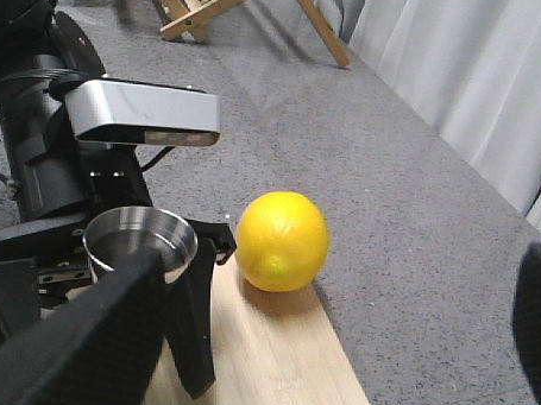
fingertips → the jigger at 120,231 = 203 mm
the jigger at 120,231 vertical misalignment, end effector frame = down 76 mm
